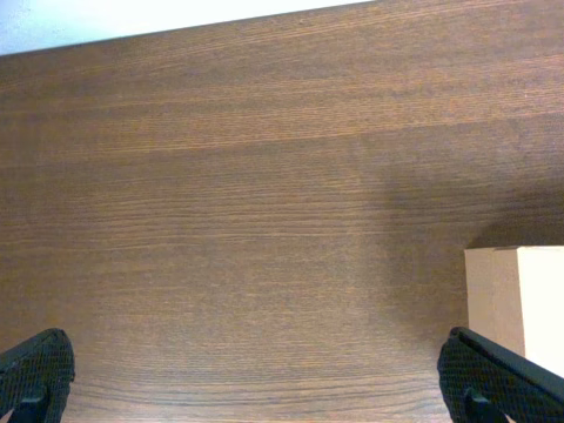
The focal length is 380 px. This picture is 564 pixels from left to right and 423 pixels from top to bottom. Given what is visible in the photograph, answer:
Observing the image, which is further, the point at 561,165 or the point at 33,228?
the point at 33,228

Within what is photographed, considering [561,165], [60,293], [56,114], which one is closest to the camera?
[561,165]

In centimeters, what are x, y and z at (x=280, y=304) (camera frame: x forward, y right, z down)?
(38.3, -0.2, 9.4)

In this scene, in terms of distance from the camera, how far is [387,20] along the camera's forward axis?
16.25 inches

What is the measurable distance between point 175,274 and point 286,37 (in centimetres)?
28.5

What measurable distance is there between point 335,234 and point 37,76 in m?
0.40

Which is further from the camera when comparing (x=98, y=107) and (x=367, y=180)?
(x=98, y=107)

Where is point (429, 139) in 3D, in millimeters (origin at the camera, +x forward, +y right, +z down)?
(391, 148, -73)

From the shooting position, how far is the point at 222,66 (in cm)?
42.4

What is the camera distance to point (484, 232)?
374 mm

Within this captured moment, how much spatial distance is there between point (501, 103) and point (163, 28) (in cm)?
37.4

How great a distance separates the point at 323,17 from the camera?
420 millimetres

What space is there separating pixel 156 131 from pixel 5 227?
0.692ft

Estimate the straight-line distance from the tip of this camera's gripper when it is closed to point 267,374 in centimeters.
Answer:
30.7

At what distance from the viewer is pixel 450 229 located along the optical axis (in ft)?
1.24

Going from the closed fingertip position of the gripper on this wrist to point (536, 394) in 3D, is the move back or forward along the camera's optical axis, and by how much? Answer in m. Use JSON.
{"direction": "back", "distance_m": 0.029}

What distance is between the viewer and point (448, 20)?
40.6 cm

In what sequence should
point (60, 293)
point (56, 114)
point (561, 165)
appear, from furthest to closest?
point (56, 114) → point (60, 293) → point (561, 165)

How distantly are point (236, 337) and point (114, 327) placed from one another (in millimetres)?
133

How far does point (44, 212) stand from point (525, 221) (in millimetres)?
507

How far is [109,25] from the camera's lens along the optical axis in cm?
42.7

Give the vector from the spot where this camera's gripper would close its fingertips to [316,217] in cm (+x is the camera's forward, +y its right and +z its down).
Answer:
(29.6, 4.1, -2.7)

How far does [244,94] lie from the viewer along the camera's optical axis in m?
0.42

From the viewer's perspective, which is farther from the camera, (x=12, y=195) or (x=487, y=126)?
(x=12, y=195)

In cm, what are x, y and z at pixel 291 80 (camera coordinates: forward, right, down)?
(41.4, 1.0, -14.2)

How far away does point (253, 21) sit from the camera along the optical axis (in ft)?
1.41

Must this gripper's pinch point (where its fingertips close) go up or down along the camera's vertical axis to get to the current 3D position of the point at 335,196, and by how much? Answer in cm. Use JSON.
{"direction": "up", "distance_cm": 4.9}
